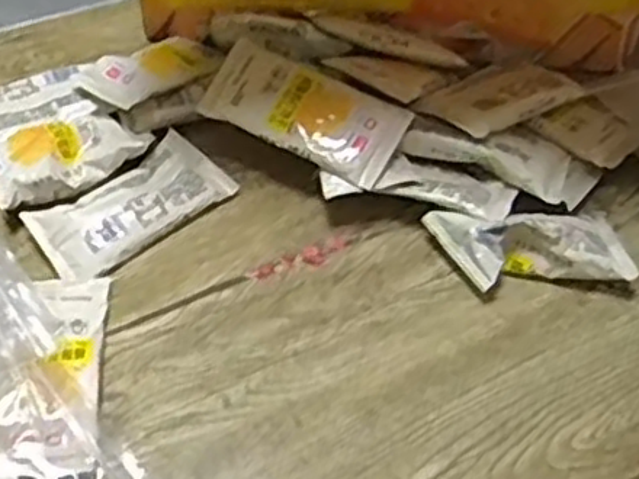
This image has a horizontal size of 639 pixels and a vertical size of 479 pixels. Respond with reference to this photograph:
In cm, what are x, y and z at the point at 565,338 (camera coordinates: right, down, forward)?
(15.5, 6.3, 56.6)

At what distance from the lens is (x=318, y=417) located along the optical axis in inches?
20.71

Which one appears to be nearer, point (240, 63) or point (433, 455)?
point (433, 455)

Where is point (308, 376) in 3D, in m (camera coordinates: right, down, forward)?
(-0.007, 0.083, 0.541)

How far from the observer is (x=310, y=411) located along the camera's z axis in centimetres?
52.6

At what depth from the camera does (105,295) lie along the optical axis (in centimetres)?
56.8

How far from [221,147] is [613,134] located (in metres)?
0.29

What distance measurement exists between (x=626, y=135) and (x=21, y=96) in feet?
1.47

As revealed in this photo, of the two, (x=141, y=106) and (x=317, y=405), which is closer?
(x=317, y=405)

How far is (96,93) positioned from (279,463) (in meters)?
0.30

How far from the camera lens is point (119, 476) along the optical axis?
1.570 feet

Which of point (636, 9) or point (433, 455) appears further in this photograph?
point (636, 9)

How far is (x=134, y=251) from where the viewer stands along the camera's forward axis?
0.59 metres

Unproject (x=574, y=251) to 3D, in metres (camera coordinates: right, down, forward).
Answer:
(0.165, 0.008, 0.579)

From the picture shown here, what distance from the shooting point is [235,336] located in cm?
56.0

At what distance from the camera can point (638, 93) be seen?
665 mm

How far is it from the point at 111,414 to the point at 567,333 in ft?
0.94

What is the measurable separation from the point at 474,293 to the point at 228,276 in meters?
0.16

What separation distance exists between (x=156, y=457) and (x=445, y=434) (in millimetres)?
167

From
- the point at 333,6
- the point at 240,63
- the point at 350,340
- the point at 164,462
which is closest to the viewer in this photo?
the point at 164,462

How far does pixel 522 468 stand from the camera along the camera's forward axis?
0.51 m

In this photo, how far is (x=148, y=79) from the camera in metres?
0.65

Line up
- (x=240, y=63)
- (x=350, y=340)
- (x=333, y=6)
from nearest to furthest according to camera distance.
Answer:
(x=350, y=340), (x=240, y=63), (x=333, y=6)
